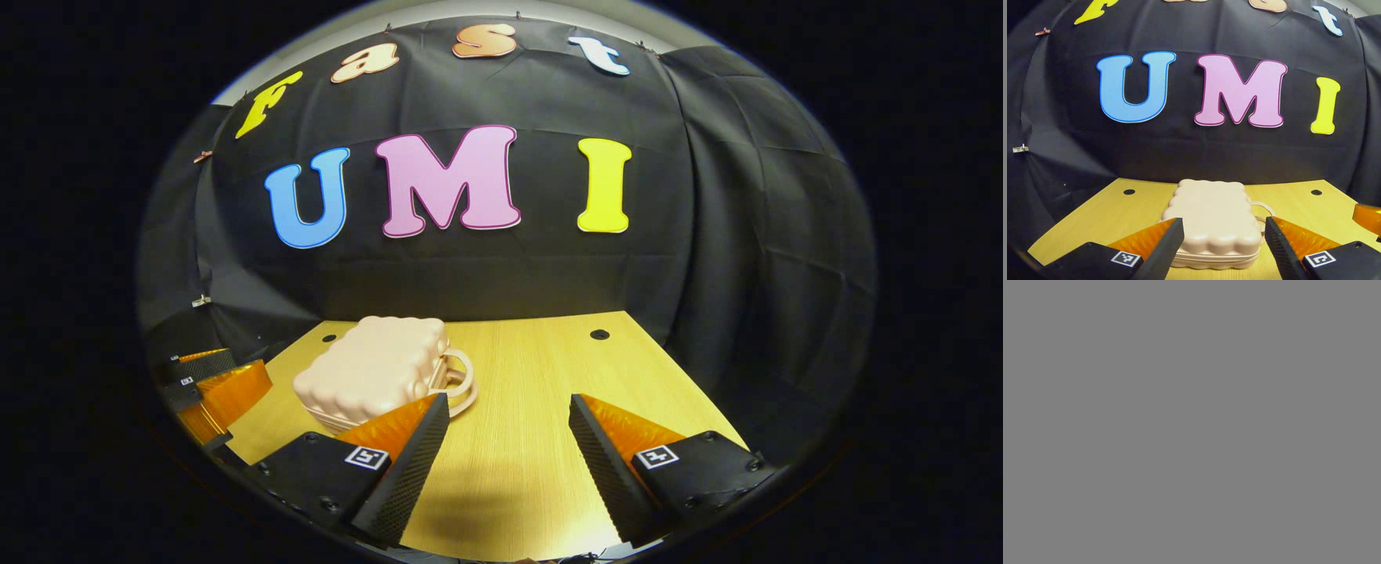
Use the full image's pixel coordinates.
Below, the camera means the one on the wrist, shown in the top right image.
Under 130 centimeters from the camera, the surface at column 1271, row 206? yes
